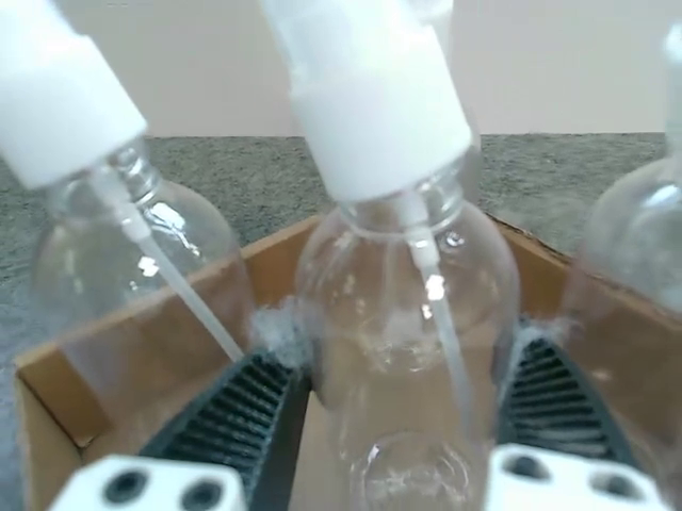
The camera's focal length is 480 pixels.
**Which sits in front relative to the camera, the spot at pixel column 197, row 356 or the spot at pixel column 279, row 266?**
The spot at pixel column 197, row 356

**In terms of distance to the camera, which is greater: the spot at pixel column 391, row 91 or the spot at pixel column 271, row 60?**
The spot at pixel column 271, row 60

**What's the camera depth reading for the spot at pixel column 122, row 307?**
Around 89 millimeters

